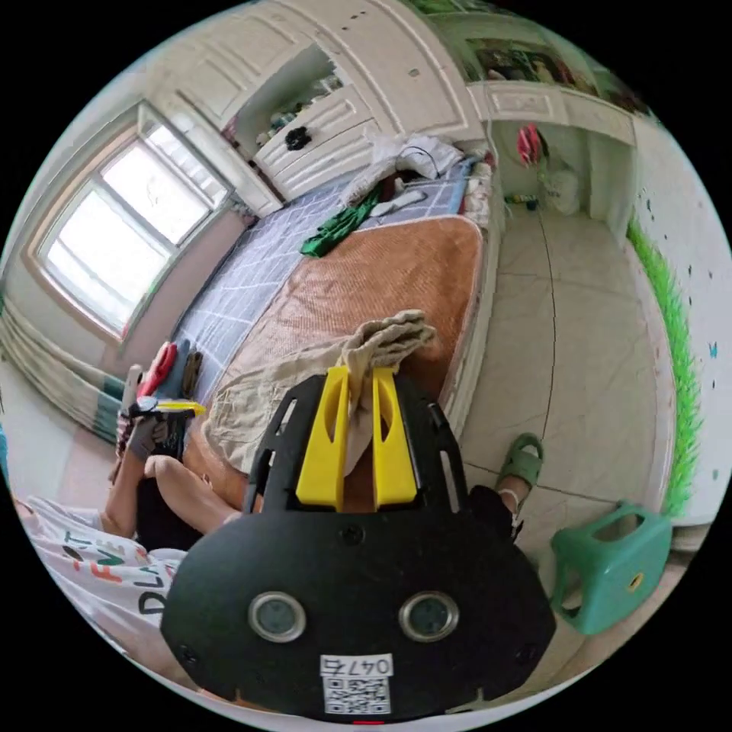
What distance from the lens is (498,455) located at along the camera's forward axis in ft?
2.018

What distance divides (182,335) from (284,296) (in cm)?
125.7

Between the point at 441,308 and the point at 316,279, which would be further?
the point at 316,279

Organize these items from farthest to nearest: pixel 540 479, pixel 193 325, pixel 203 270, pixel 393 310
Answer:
pixel 203 270
pixel 193 325
pixel 540 479
pixel 393 310

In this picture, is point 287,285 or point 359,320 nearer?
point 359,320

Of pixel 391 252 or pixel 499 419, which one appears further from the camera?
pixel 499 419

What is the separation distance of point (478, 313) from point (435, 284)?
0.104 metres

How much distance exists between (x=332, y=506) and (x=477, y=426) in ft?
2.457

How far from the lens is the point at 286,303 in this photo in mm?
644

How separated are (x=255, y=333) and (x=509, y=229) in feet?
4.849

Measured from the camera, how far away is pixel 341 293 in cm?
52.8

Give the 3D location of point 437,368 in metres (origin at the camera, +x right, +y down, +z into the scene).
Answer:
(0.108, -0.009, 0.330)

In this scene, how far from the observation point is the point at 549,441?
0.555 m

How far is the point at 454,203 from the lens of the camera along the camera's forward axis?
51.1 centimetres

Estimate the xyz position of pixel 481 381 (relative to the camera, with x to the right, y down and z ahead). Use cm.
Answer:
(41.9, 2.8, 73.7)

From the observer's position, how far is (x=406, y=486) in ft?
0.208

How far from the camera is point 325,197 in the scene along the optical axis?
1.069 m

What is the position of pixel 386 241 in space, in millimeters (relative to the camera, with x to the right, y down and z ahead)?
(51, -379, 546)

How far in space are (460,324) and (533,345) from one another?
607mm

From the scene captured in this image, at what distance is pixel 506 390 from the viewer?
0.687 metres

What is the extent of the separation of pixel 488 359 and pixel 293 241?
104.4 centimetres

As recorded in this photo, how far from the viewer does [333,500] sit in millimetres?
59

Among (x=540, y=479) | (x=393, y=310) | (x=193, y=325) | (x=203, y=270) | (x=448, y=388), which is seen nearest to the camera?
(x=448, y=388)
